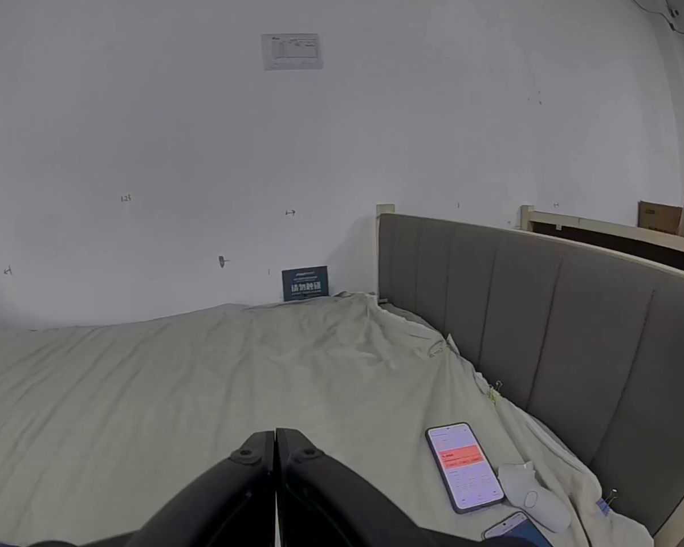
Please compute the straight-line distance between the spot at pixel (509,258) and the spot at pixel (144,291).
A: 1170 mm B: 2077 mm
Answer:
A
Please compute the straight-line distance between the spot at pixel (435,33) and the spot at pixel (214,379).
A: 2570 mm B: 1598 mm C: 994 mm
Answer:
B
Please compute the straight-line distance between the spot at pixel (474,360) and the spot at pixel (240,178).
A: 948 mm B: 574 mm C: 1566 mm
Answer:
A
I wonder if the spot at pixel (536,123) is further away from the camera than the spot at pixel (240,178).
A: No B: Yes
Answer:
B
